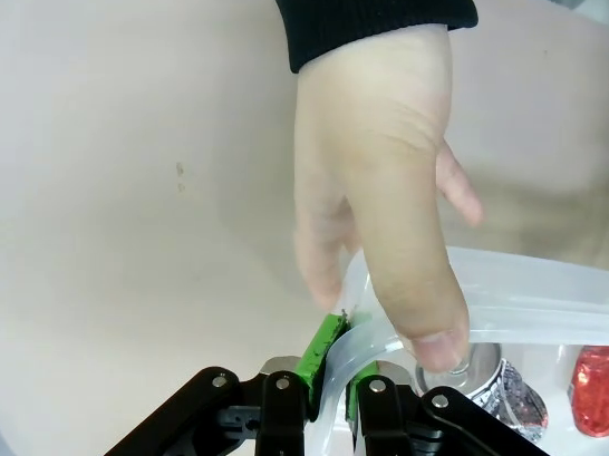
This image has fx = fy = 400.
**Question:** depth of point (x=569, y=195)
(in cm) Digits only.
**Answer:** 30.8

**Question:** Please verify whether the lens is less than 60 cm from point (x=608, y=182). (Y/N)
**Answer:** Y

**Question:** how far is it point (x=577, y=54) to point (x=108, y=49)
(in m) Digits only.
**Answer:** 0.381

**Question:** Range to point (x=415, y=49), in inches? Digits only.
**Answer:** 4.8

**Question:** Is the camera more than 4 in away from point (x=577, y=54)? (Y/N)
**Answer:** Y

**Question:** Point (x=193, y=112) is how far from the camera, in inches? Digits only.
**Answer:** 11.2

